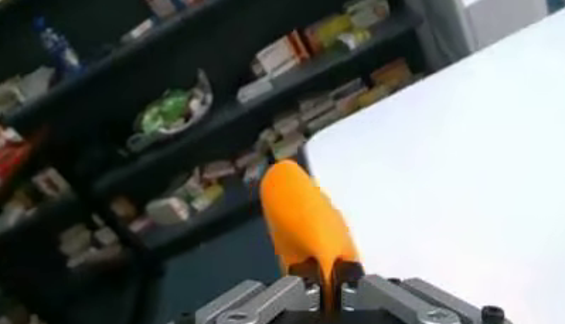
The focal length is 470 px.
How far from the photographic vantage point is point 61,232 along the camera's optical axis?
87.45 inches

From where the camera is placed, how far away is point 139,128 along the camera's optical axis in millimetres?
1830

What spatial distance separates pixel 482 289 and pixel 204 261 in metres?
1.731

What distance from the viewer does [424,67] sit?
1.932 meters

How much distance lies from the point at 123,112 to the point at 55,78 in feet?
0.985

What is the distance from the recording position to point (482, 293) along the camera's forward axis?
0.337 metres

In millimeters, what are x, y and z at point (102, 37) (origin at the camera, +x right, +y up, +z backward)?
(-689, 478, -1803)

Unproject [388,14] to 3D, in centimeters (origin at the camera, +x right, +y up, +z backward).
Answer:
(39.9, 55.2, -172.2)

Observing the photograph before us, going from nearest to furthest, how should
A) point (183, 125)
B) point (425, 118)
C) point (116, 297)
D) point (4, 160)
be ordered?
point (425, 118), point (4, 160), point (183, 125), point (116, 297)

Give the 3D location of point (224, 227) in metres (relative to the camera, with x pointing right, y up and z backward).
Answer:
(-0.257, -0.289, -2.090)

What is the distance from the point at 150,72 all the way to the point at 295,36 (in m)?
0.595

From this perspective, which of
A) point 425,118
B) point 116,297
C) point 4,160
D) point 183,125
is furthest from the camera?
point 116,297

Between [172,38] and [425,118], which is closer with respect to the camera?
[425,118]

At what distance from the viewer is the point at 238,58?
187.5 cm

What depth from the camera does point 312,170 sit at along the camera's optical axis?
0.571 metres

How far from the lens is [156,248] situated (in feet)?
6.504

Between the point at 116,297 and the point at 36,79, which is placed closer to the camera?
the point at 36,79

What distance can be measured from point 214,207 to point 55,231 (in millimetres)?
811

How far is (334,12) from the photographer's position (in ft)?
5.941

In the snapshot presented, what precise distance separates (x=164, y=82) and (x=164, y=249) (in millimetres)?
779

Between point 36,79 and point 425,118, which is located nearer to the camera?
point 425,118

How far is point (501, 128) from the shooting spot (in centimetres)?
45.9

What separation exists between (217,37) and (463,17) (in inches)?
35.85
